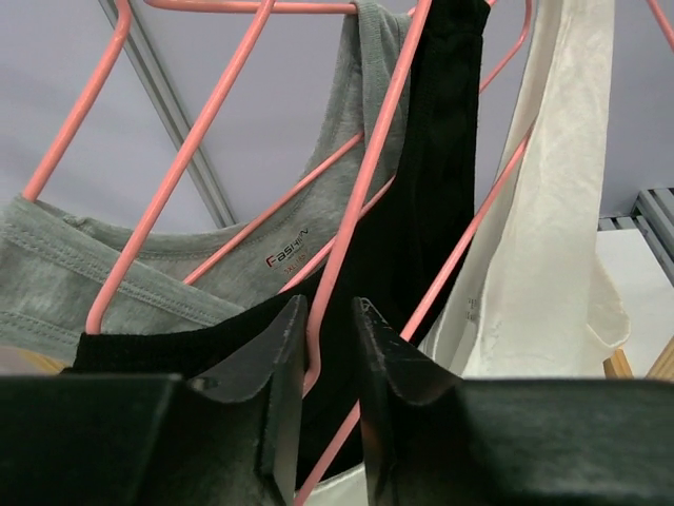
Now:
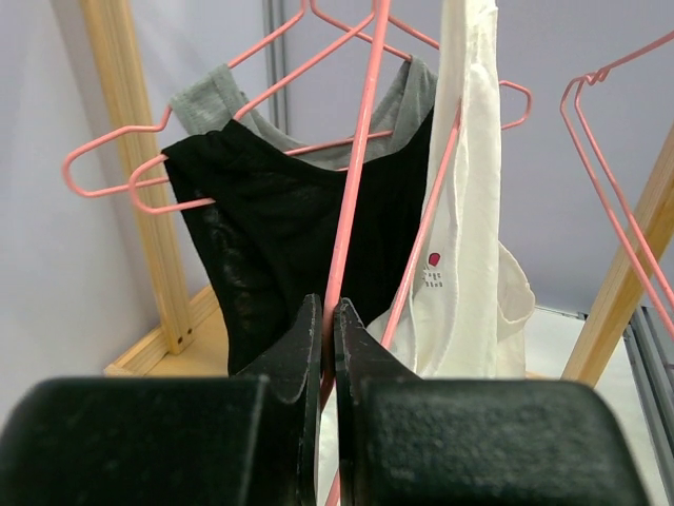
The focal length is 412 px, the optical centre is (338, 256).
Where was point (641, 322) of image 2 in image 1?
[655, 209]
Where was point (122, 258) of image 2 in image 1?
hidden
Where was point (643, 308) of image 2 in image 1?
[651, 190]
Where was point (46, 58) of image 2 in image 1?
out of view
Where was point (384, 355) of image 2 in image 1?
on the gripper
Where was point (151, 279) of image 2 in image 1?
hidden
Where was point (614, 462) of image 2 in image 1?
on the gripper
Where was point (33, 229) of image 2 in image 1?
out of view
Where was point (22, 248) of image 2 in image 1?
out of view
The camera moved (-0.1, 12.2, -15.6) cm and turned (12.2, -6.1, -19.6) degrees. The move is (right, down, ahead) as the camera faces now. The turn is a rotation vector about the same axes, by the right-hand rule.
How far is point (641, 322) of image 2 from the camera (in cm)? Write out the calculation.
In image 1: (655, 209)
Lens distortion: small
With the camera's turn undone = (655, 209) rotated by (-12.2, 6.1, 19.6) degrees = (723, 427)
Shift in y = 427 - 322 = 105 px
Pixels from centre = 427 - 256 = 171 px
Depth = (focal length * move down - pixels from centre * move ahead) / shift = (412 * 12.2 - 171 * (-15.6)) / 105 = (5026.4 - (-2667.6)) / 105 = 7694 / 105 = 73.3 cm
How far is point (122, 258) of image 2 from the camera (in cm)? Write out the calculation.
In image 1: hidden, so can't triangulate
Estimated depth ~ 54.9 cm
